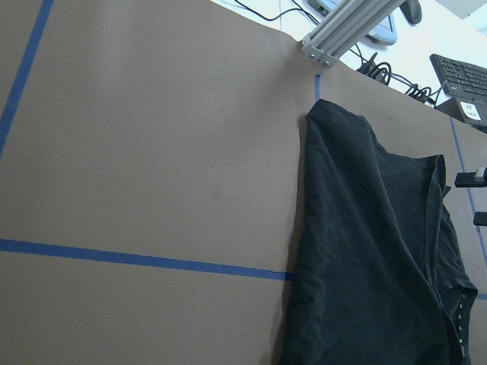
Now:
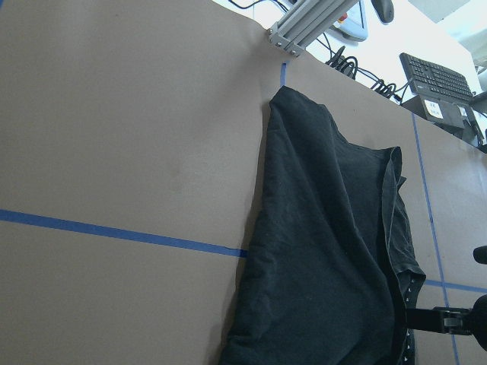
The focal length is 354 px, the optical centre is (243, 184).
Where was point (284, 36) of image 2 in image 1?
[317, 47]
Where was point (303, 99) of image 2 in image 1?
[341, 112]
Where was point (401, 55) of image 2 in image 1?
[431, 56]
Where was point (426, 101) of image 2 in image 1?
[462, 103]
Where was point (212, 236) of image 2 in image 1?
[257, 260]
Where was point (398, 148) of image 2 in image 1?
[441, 156]
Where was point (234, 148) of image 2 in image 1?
[273, 166]
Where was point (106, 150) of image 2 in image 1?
[148, 176]
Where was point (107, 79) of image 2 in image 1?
[145, 104]
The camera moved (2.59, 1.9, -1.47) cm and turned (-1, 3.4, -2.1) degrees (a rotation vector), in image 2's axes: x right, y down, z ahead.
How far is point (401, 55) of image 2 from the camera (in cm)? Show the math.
Same point in image 1: (431, 56)
Lens distortion: small
Corrected for the turn = (431, 56) rotated by (1, -3.4, 2.1) degrees = (410, 59)
Parallax in x = 410 - 401 = 9 px, too small to triangulate
Depth by eye ≈ 115.5 cm
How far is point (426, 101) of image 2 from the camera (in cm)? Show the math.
Same point in image 1: (462, 103)
Lens distortion: small
Corrected for the turn = (462, 103) rotated by (1, -3.4, 2.1) degrees = (438, 107)
Parallax in x = 438 - 426 = 12 px
Pixels from centre = 438 - 243 = 195 px
Depth = (focal length × move right - pixels from centre × move ahead) / parallax = (354 × 2.59 - 195 × (-1.47)) / 12 = (916.86 - (-286.65)) / 12 = 1203.51 / 12 = 100.3 cm
